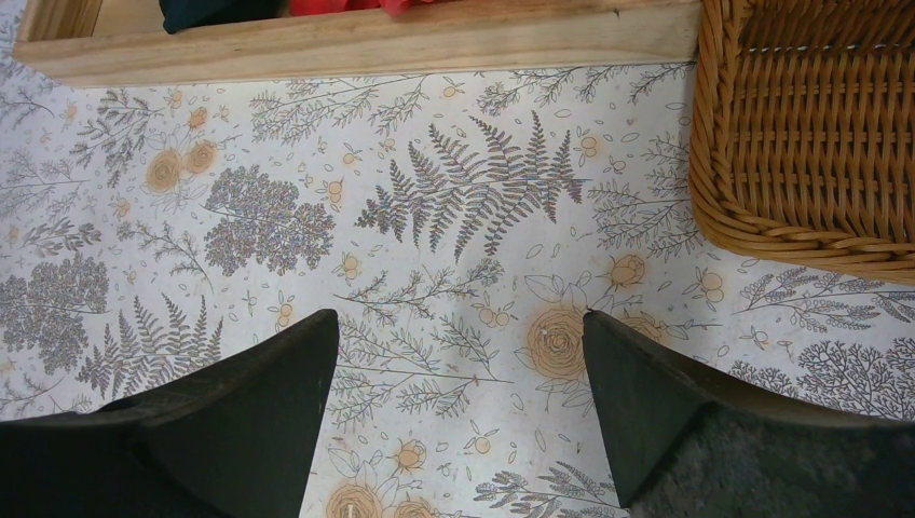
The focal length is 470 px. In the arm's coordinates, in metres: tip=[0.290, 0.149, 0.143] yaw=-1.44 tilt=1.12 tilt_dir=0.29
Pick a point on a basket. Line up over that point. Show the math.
Basket: at (802, 164)
Spot straight below the gripper: (536, 341)
Error right in the picture: about 0.145 m
Error up in the picture: about 0.089 m
Picture right, in the arm's axes = (cos(yaw), sin(yaw)) = (cos(-1.44), sin(-1.44)) = (0.130, -0.991)
Picture up, in the arm's axes = (-sin(yaw), cos(yaw)) = (0.991, 0.130)
Move = error right * picture right + error up * picture up = 0.145 * (0.130, -0.991) + 0.089 * (0.991, 0.130) = (0.107, -0.132) m
Goal = tip + move = (0.290, 0.149) + (0.107, -0.132) = (0.397, 0.017) m
Distance to move = sqrt(0.107^2 + (-0.132)^2) = 0.170 m
Already lined up (within 0.02 m)? 0.170 >= 0.02, so no
